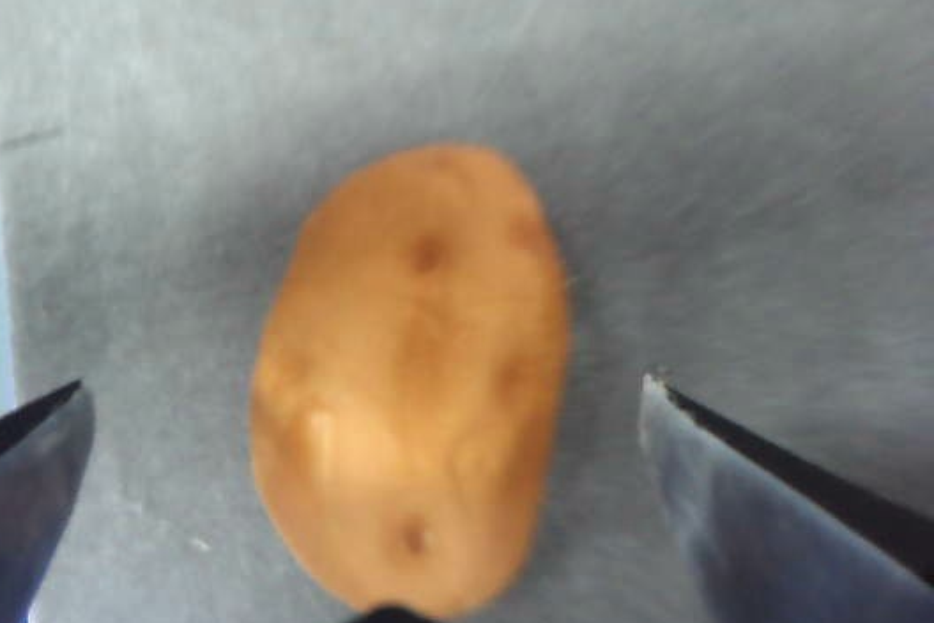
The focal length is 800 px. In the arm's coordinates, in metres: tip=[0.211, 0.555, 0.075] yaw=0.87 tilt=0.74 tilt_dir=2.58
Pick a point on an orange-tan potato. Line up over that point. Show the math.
Orange-tan potato: at (413, 376)
Where the gripper would land: (387, 409)
Gap right in the picture ≈ 0.004 m
Gap up in the picture ≈ 0.006 m
Picture right, in the arm's axes = (cos(yaw), sin(yaw)) = (cos(0.87), sin(0.87)) = (0.645, 0.764)
Picture up, in the arm's axes = (-sin(yaw), cos(yaw)) = (-0.764, 0.645)
Move = gap right × picture right + gap up × picture up = 0.004 × (0.645, 0.764) + 0.006 × (-0.764, 0.645) = (-0.002, 0.007) m
Goal = tip + move = (0.211, 0.555) + (-0.002, 0.007) = (0.209, 0.562) m
Distance to move = √((-0.002)² + 0.007²) = 0.007 m
Already lined up (within 0.02 m)? 0.007 < 0.02, so yes
